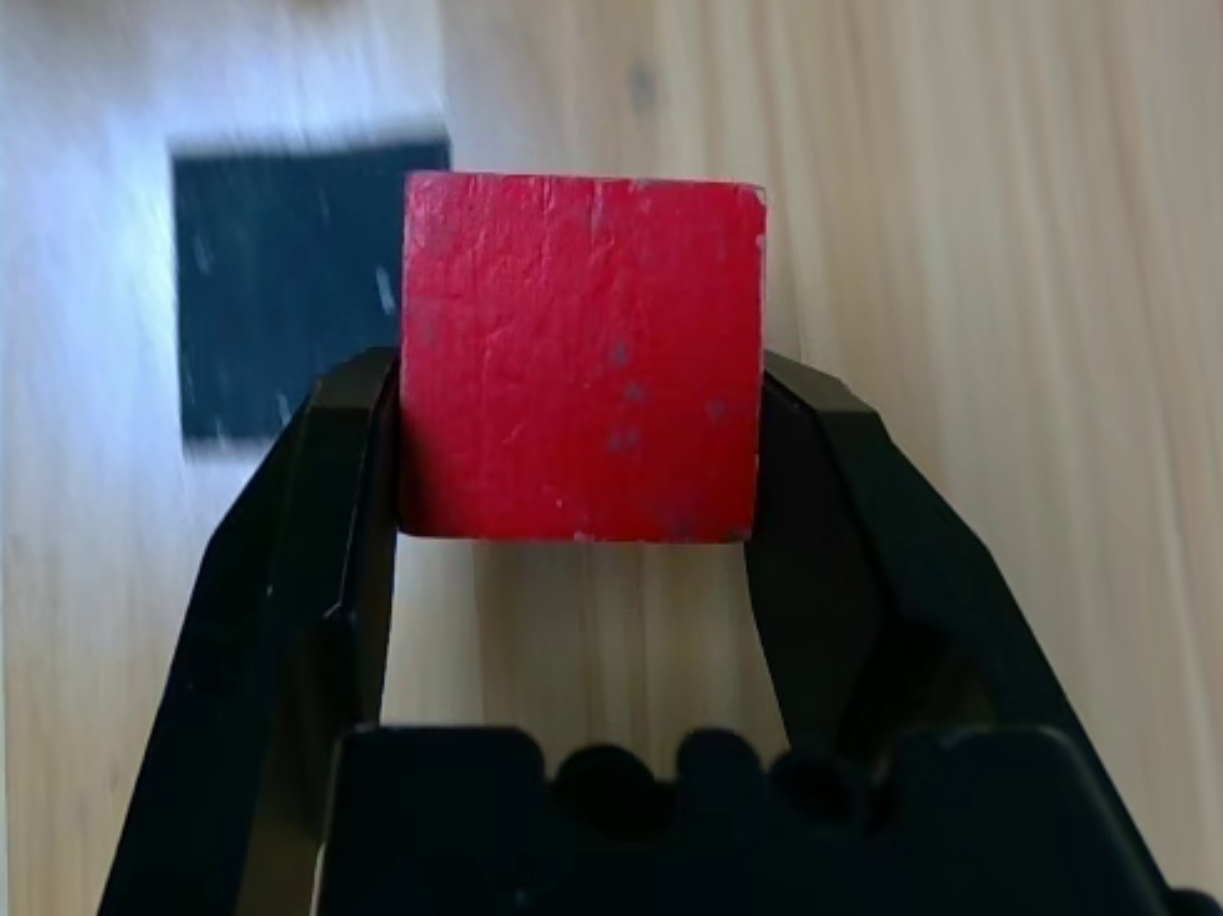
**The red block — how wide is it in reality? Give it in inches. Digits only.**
1.6

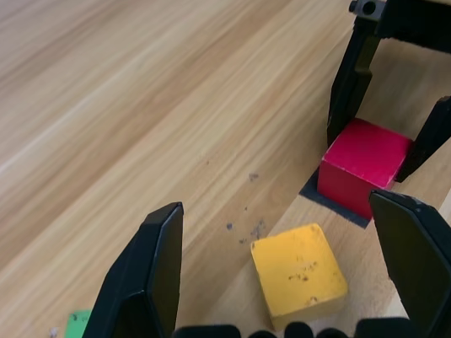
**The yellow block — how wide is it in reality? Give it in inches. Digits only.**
1.5

